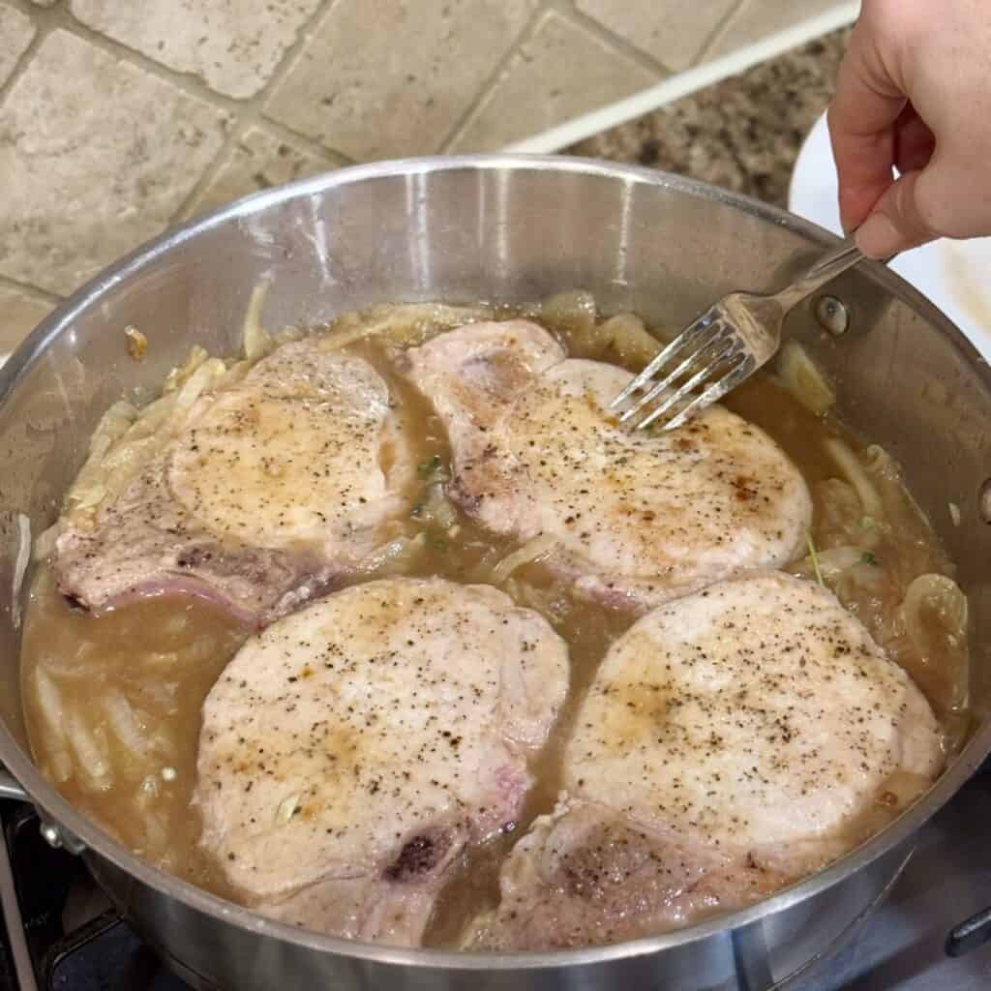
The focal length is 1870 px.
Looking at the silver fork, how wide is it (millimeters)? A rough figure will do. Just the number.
24
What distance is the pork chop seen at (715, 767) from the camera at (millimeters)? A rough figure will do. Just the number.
486
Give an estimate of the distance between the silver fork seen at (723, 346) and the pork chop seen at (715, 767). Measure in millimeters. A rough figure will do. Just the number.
153
